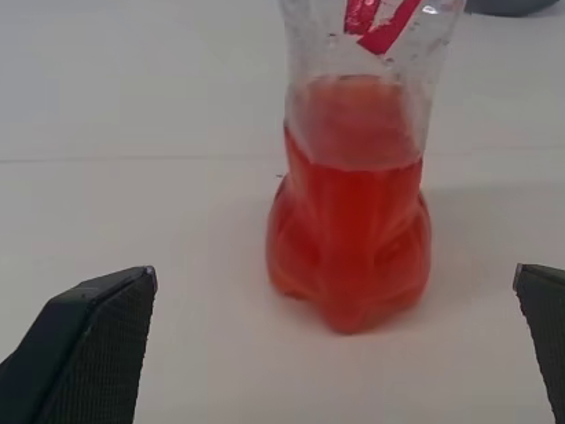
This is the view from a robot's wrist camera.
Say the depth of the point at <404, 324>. 0.186 meters.
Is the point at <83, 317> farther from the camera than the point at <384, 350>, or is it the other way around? The point at <384, 350>.
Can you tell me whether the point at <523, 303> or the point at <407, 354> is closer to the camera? The point at <523, 303>.
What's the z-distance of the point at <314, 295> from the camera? 0.181 meters.
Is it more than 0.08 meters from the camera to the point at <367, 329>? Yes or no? Yes.
